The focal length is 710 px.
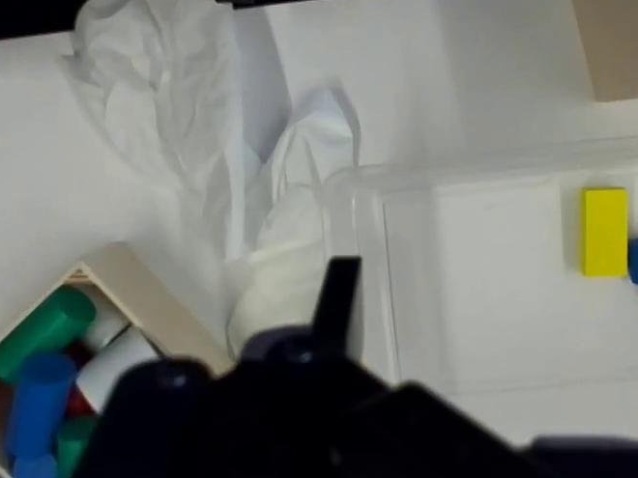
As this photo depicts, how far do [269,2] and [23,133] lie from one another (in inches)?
7.34

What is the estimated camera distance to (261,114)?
478 mm

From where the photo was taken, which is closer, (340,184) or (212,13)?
(212,13)

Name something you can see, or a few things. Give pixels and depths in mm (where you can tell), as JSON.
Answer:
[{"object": "yellow block", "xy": [605, 232], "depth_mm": 458}, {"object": "clear plastic storage bin", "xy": [492, 287]}]

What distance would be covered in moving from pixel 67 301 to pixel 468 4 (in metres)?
0.316

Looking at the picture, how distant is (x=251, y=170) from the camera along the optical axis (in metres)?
0.454

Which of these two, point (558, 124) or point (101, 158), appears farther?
point (101, 158)

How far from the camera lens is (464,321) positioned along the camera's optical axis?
0.496 metres

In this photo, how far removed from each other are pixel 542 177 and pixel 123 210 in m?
0.289

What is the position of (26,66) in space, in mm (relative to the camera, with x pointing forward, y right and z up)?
(498, -191, 116)

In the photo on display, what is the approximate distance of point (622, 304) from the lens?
48.3 cm

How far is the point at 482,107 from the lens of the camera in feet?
1.550

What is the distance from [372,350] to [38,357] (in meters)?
0.209

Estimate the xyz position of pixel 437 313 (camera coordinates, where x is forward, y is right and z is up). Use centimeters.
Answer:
(49.7, 8.4, -5.3)

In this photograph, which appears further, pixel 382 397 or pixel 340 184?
pixel 340 184

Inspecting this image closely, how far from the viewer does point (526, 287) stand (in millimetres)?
488

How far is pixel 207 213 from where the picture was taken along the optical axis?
1.530 ft

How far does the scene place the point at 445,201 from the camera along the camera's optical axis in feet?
1.592
